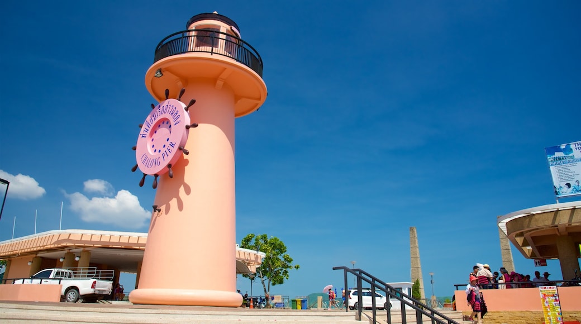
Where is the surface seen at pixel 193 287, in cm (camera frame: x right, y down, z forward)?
(-212, 275, 920)

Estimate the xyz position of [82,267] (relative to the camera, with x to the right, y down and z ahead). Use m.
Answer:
(-10.17, 5.19, 20.56)

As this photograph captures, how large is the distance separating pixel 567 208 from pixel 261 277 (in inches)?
990

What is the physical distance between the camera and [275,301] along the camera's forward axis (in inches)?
1122

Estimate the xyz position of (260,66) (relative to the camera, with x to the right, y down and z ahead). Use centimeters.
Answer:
(-88, -277, 1213)

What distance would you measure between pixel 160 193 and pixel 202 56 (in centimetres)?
360

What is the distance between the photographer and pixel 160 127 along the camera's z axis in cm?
1095

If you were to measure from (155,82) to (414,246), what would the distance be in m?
23.7

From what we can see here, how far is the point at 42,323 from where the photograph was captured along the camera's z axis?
637 centimetres

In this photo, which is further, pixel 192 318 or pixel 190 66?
pixel 190 66

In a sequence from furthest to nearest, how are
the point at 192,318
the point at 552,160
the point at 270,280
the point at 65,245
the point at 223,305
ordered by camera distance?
the point at 270,280 → the point at 65,245 → the point at 552,160 → the point at 223,305 → the point at 192,318

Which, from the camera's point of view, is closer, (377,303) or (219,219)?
(219,219)

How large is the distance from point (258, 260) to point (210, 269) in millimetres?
15628

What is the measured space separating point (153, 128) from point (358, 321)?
23.6 ft

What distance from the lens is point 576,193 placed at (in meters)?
17.2

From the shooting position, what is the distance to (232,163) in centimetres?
1102

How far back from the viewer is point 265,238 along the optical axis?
3712cm

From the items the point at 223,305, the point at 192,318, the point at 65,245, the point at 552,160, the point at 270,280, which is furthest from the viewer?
the point at 270,280

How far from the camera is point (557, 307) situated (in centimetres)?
1173

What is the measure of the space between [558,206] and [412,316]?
8457 mm

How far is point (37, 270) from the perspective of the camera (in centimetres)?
2686

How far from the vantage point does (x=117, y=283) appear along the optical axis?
31484 millimetres

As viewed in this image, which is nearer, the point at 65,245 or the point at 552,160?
the point at 552,160
